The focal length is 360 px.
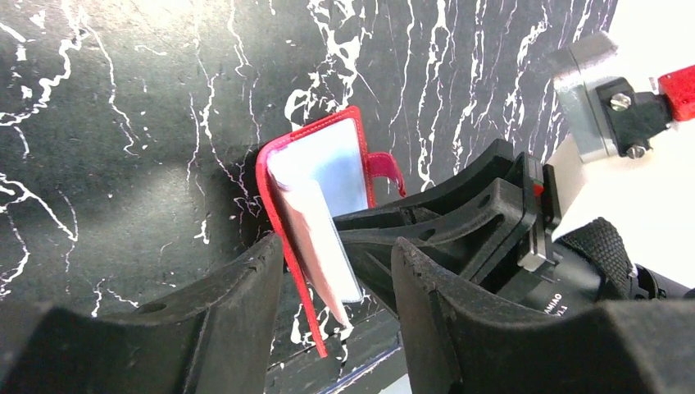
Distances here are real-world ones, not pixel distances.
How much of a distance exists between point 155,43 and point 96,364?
169 millimetres

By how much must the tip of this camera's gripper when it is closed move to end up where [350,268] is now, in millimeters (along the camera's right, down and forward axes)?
(8, 21, 52)

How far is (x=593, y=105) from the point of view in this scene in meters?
0.128

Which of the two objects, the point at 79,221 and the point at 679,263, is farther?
the point at 679,263

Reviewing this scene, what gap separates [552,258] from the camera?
5.37 inches

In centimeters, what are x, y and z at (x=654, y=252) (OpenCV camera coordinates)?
(48.7, 8.1, 54.3)

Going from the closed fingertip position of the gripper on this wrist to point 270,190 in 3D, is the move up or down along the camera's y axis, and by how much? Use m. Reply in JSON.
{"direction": "up", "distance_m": 0.023}

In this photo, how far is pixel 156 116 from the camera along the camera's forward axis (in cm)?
17.7

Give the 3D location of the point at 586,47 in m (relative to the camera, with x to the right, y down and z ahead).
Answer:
(0.095, -0.059, 0.135)

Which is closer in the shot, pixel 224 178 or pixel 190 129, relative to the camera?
pixel 190 129

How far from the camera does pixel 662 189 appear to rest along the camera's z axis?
0.124 meters

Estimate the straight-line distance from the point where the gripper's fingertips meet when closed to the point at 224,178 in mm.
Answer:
96

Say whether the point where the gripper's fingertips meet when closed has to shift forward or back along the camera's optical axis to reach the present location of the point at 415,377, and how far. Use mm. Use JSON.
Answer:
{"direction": "back", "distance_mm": 50}

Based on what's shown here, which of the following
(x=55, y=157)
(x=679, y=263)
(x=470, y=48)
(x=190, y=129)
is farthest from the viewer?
(x=679, y=263)

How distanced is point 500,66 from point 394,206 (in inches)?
9.45

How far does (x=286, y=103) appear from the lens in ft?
0.725

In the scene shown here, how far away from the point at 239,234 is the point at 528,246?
166 millimetres

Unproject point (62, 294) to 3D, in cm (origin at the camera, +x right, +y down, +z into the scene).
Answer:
(-14.0, 4.7, 17.6)

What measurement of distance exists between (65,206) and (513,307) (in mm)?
190

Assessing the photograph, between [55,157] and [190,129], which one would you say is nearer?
[55,157]

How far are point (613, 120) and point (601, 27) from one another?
50.5 centimetres

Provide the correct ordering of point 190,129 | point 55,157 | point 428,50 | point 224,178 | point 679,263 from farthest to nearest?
point 679,263
point 428,50
point 224,178
point 190,129
point 55,157

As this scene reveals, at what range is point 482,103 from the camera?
359 mm

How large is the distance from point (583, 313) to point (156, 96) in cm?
19.2

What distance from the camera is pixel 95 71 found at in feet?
0.512

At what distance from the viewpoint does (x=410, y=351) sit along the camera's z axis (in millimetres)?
106

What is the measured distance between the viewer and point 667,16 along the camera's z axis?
48.5cm
